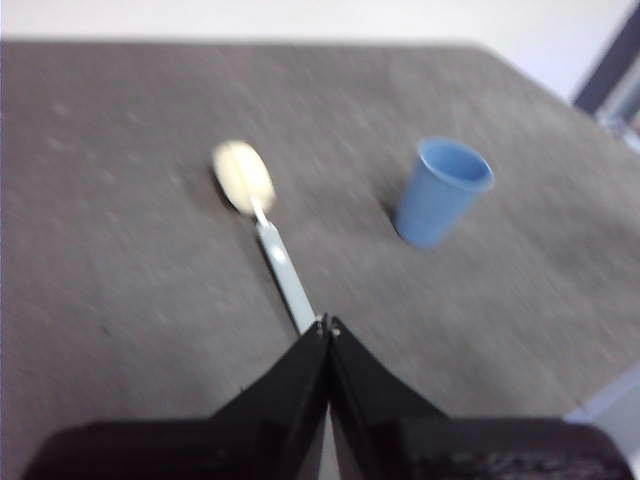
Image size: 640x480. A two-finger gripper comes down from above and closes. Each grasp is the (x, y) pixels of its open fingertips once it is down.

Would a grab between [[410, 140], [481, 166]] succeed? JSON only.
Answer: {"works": false, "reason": "misses"}

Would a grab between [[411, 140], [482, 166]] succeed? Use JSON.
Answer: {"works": false, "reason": "misses"}

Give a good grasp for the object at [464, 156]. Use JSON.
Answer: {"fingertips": [[406, 163], [483, 201]]}

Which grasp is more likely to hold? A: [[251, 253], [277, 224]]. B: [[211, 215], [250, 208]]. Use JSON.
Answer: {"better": "A", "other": "finger_hits_object"}

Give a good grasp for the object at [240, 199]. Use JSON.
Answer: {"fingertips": [[249, 244], [285, 235]]}

